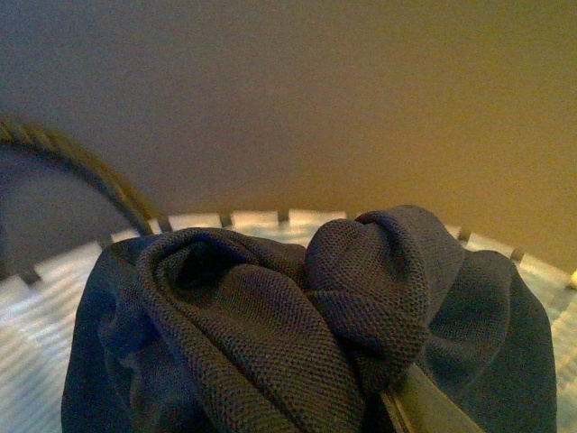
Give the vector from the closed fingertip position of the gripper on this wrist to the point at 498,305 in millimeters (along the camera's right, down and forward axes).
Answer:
(57, 4, 11)

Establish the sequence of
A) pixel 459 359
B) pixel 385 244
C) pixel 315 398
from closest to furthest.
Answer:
1. pixel 315 398
2. pixel 385 244
3. pixel 459 359

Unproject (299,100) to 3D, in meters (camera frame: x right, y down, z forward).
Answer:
(0.007, -0.075, 0.225)

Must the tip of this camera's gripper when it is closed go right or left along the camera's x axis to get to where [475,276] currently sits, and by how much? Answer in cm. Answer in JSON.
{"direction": "right", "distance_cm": 5.0}

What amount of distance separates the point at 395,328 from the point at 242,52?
0.624ft

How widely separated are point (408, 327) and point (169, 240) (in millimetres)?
58

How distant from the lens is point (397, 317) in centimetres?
6.5

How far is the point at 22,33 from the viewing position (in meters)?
0.184

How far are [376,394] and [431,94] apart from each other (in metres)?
0.219

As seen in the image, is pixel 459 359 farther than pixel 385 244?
Yes

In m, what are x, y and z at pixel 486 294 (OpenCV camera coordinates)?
(0.061, 0.023, 0.111)

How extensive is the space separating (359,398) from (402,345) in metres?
0.013

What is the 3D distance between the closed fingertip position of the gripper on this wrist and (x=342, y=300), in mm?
33

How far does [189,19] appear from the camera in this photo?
19.4cm

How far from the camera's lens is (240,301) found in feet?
0.261

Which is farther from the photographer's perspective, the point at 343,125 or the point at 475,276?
the point at 343,125

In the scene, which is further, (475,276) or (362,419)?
(475,276)

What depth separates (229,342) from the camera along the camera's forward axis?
0.065 meters

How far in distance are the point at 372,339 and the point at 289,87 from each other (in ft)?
0.617

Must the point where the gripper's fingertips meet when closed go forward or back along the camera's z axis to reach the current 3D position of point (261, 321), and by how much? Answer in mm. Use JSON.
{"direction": "back", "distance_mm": 29}

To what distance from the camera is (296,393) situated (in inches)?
2.39

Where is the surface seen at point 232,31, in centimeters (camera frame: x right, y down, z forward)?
(-3.2, -10.7, 20.1)

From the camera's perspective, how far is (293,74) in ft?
0.711

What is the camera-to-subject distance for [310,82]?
22.1cm

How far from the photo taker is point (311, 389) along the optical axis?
0.061 metres

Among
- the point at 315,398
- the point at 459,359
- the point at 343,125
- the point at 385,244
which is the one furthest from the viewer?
the point at 343,125
